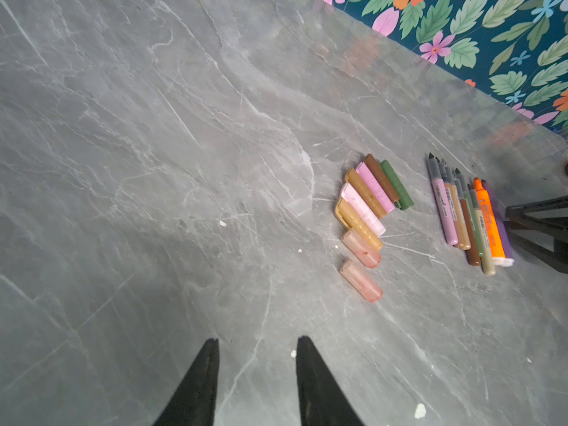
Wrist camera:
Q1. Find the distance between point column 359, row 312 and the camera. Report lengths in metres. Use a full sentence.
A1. The camera is separated from point column 359, row 312 by 0.213 m.

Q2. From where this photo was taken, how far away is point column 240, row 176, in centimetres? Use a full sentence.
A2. The z-distance from the camera to point column 240, row 176 is 21.0 cm.

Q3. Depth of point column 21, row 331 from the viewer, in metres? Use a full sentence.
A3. The range from the camera to point column 21, row 331 is 0.113 m.

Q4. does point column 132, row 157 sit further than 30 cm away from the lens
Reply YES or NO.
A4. NO.

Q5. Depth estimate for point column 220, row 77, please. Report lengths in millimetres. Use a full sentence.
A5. Seen from the camera, point column 220, row 77 lies at a depth of 242 mm.

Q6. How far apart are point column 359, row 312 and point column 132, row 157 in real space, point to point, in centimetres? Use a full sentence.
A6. As the crow flies, point column 359, row 312 to point column 132, row 157 is 22.1 cm.

